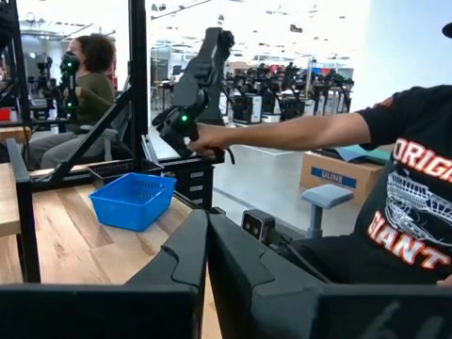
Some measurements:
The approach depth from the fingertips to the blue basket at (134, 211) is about 0.375 m.
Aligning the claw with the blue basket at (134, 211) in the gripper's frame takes 0.095 m to the left and 0.187 m down.
